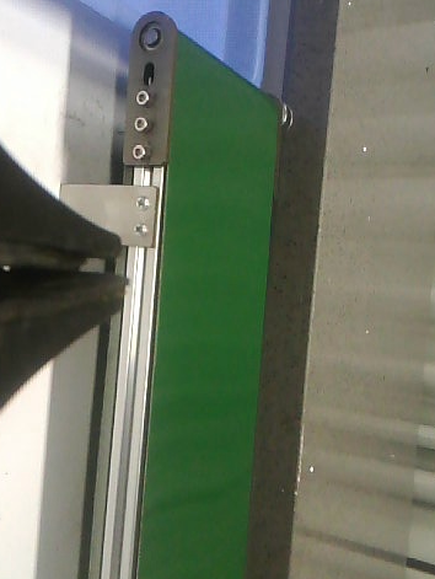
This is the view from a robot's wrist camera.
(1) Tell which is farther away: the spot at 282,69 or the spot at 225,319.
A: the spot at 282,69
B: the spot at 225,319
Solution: A
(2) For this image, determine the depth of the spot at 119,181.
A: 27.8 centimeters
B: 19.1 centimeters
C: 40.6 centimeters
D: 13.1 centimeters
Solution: C
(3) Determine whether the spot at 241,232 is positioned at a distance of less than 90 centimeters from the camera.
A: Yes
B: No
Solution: A
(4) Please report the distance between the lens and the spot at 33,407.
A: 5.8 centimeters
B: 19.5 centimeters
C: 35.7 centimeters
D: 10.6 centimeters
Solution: C
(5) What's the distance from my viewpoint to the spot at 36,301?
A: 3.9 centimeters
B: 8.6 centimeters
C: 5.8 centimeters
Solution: B
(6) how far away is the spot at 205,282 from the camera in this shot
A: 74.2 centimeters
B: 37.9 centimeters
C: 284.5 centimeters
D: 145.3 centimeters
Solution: B
